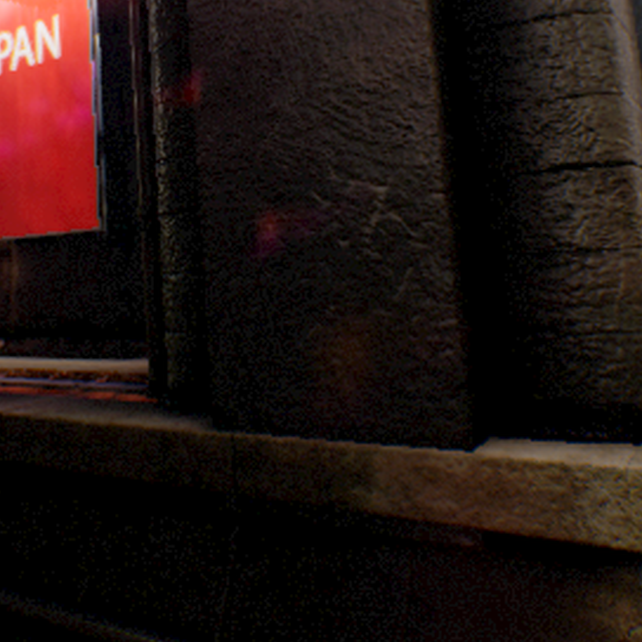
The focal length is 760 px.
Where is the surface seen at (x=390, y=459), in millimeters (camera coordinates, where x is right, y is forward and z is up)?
(318, 4087, -637)

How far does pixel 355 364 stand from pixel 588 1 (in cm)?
224

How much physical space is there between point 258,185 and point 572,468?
6.83ft

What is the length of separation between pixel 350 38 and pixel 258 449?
232 cm

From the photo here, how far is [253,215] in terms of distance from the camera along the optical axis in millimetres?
4340

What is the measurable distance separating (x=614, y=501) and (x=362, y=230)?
162 centimetres

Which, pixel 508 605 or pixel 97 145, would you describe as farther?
pixel 97 145

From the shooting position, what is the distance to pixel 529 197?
158 inches

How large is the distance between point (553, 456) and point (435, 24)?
2.17 meters

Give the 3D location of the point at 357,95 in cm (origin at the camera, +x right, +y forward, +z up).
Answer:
(20, 395, 122)

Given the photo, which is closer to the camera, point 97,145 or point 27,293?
point 97,145

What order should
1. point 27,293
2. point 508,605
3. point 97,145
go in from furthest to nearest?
1. point 27,293
2. point 97,145
3. point 508,605

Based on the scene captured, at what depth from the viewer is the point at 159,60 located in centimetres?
504

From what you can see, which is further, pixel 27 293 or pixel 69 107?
pixel 27 293

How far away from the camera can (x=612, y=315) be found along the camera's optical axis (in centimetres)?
398

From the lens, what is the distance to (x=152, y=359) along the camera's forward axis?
5.73 metres

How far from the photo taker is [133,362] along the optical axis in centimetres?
758

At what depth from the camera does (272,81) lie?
4.17 meters

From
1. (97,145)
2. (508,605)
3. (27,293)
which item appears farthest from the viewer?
(27,293)

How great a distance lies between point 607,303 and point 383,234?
1.12 m

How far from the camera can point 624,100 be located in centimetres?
396

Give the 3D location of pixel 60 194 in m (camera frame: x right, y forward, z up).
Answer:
(-2.83, 7.82, 1.36)

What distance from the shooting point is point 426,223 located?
388 cm
